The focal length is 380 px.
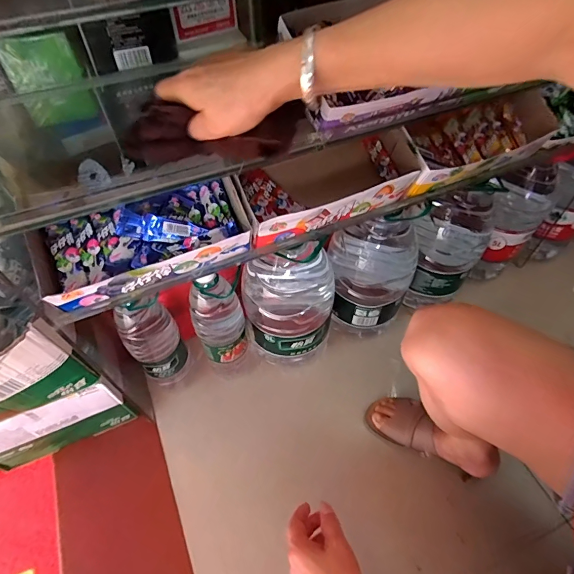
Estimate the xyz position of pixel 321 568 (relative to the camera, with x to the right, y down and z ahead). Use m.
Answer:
(0.035, 0.281, 0.376)

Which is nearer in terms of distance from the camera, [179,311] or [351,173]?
[351,173]

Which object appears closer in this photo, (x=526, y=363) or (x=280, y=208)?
(x=526, y=363)

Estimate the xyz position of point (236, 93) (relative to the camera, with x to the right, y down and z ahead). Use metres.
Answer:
(-0.040, -0.153, 0.302)

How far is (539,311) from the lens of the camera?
950 mm

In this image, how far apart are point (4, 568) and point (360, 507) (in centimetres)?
73.5

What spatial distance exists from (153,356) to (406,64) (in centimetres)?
56.0

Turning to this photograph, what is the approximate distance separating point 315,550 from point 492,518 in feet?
1.39

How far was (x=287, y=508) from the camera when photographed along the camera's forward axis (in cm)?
66.6

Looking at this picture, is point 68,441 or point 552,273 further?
point 552,273

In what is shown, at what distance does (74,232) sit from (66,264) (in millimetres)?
41

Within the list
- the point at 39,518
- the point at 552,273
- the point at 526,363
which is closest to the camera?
the point at 526,363

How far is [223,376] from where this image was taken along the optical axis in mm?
793

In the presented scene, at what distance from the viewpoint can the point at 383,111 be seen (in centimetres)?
40.7

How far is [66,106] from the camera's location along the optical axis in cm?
51.3

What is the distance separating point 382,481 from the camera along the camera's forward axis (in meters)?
0.69

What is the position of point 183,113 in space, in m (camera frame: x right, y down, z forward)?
(-0.091, -0.152, 0.333)

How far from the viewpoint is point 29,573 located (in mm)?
754

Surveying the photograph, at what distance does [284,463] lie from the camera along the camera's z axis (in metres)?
0.71

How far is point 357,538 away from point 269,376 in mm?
322

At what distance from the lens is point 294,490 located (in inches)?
26.96

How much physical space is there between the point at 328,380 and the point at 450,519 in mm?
315

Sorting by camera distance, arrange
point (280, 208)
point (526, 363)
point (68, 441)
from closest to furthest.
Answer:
point (526, 363), point (280, 208), point (68, 441)
